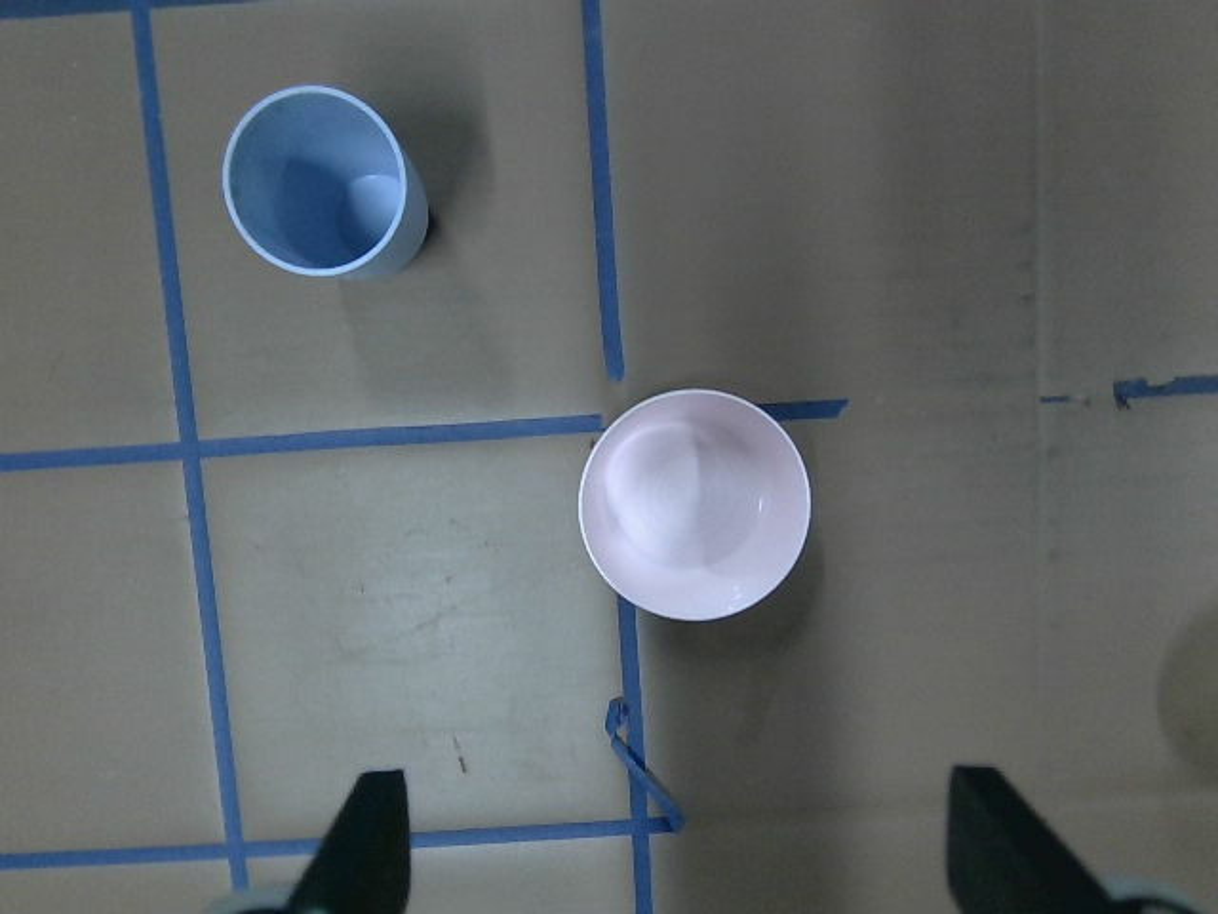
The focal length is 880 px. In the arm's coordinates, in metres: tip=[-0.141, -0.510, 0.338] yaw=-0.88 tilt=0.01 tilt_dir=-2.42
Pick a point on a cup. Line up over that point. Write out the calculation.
Cup: at (324, 189)
Going straight down, the gripper lands at: (636, 495)
Offset right in the image ≈ -0.162 m
Offset up in the image ≈ 0.166 m
Image right, in the arm's axes = (cos(yaw), sin(yaw)) = (cos(-0.88), sin(-0.88)) = (0.637, -0.771)
Image up, in the arm's axes = (-sin(yaw), cos(yaw)) = (0.771, 0.637)
Move = offset right × image right + offset up × image up = -0.162 × (0.637, -0.771) + 0.166 × (0.771, 0.637) = (0.025, 0.231) m
New position = tip + move = (-0.141, -0.510) + (0.025, 0.231) = (-0.116, -0.279) m
Length of the move = √(0.025² + 0.231²) = 0.232 m
Already lined up (within 0.02 m)? 0.232 ≥ 0.02, so no
